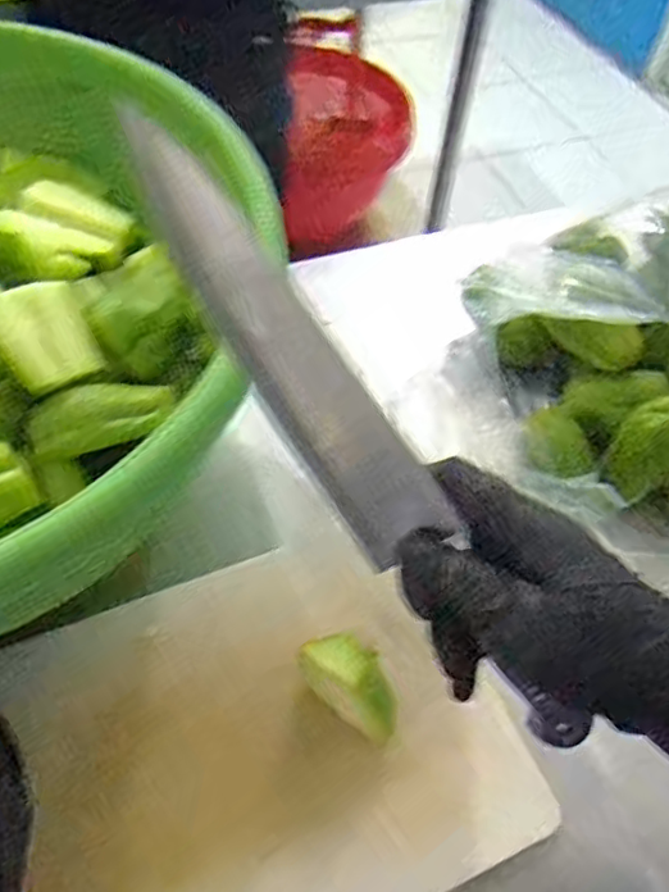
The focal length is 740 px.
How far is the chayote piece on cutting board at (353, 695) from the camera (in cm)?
47.4
